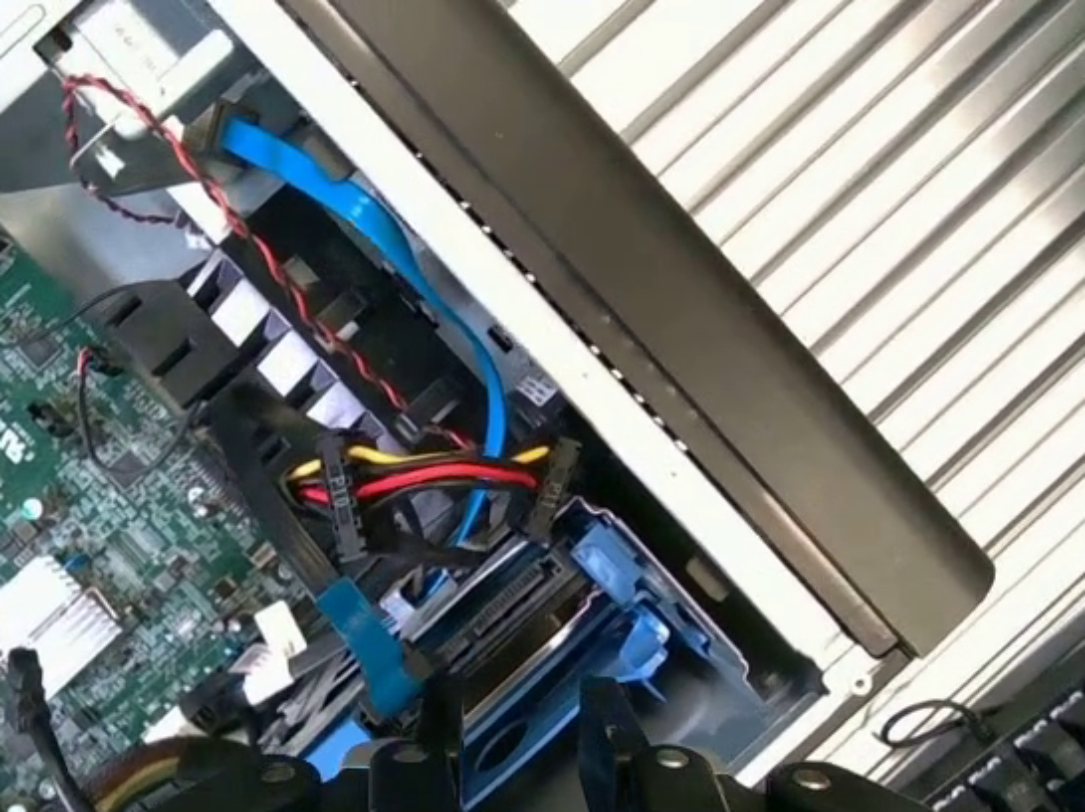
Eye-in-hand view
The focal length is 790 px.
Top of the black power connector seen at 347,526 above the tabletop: 20.5 cm.
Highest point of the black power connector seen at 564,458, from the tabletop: 17.8 cm.
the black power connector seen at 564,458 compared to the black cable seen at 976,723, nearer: The black power connector.
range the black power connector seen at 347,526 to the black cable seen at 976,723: 32.1 cm.
